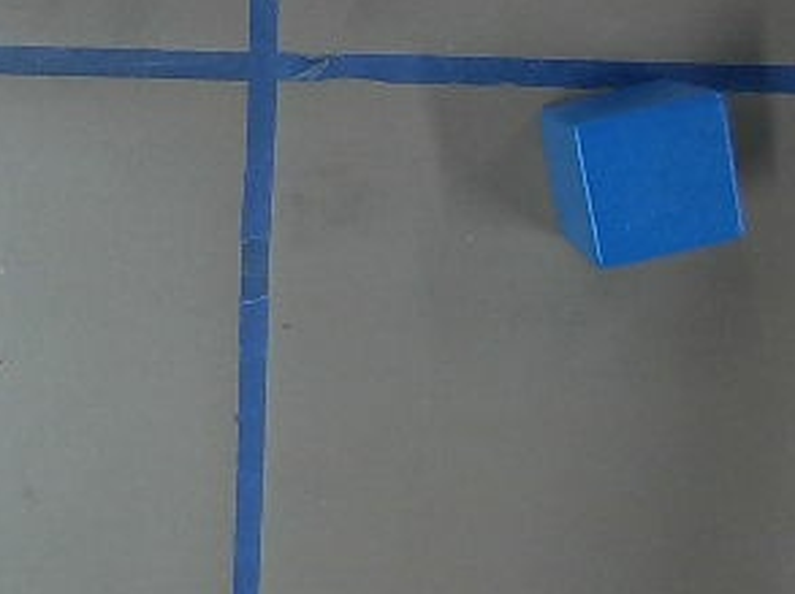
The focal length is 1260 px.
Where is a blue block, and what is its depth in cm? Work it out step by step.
Location: (641, 158)
Edges: (553, 191), (734, 155)
Span in the image = √((734 − 553)² + (191 − 155)²) = 185 px
True span ≈ 6.0 cm
Distance = focal length × true span ÷ span in the image = 1260 × 6.0 ÷ 185 = 40.9 cm
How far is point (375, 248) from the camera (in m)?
0.453
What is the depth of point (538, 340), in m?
0.463
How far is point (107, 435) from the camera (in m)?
0.465
